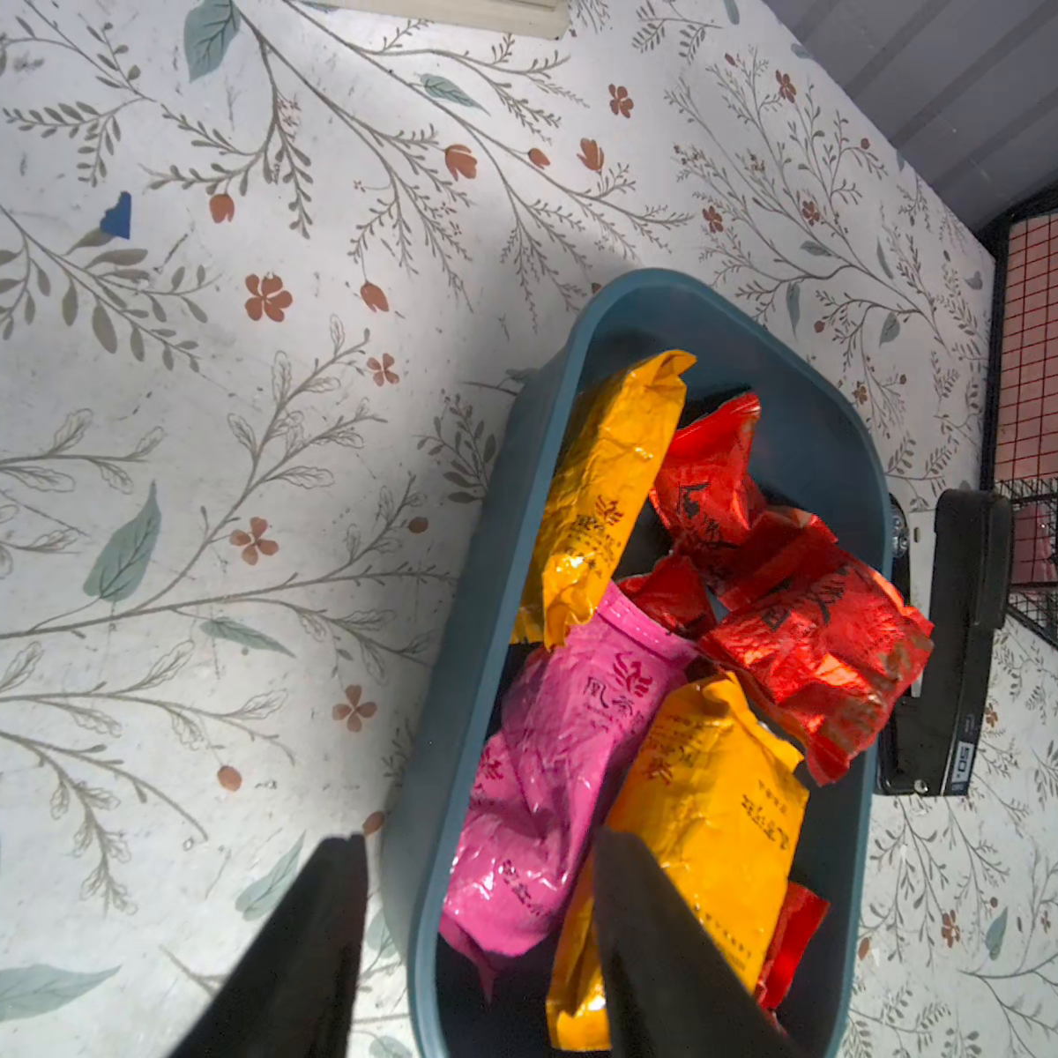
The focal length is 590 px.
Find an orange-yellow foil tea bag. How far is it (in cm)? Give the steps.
Location: (628, 413)
Opposite edges: (545, 644), (646, 359)
Span in the image = √((646 - 545)² + (644 - 359)²) = 302 px
True span ≈ 9.6 cm
Depth = focal length × true span / span in the image = 590 × 9.6 / 302 = 18.8 cm
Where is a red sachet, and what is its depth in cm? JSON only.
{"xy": [828, 648], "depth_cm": 19.6}
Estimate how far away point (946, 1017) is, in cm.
32.3
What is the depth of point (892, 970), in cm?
30.8
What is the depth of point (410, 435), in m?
0.224
